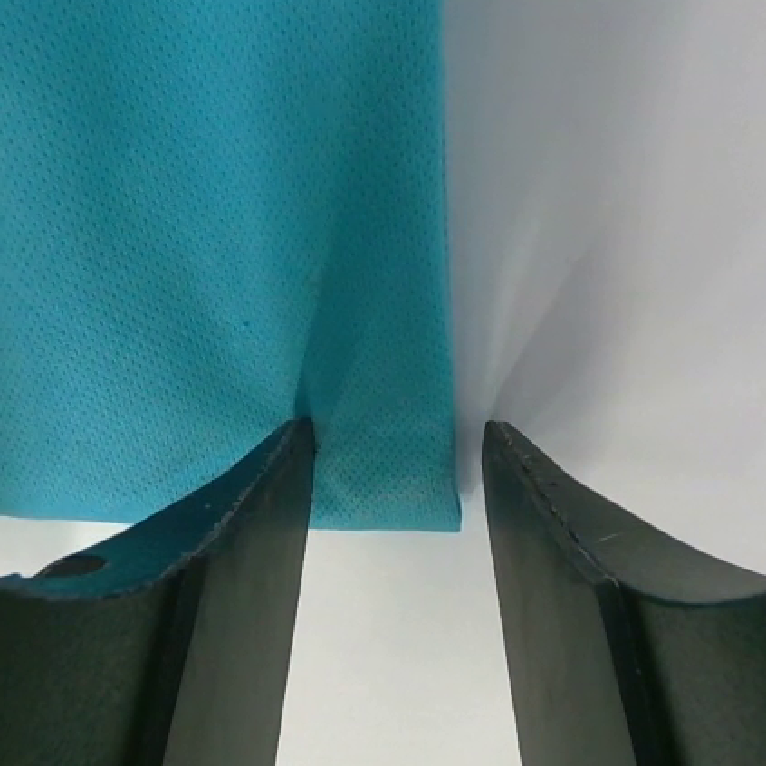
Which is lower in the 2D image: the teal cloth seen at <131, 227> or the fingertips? the fingertips
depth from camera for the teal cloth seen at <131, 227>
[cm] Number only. 12.9
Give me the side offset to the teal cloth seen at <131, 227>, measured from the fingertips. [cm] 4.9 to the left
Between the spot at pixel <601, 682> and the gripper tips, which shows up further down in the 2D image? the spot at pixel <601, 682>
